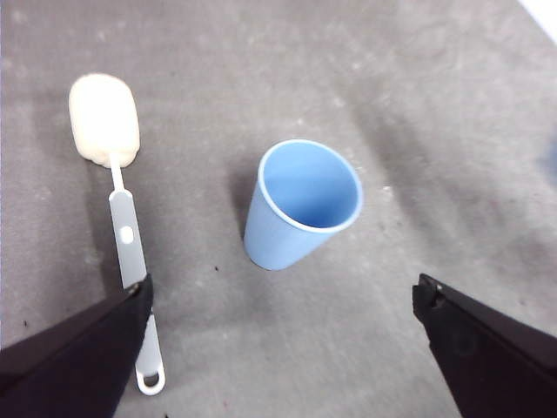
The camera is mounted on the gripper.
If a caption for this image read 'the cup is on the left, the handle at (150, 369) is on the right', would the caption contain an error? yes
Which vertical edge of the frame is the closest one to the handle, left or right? left
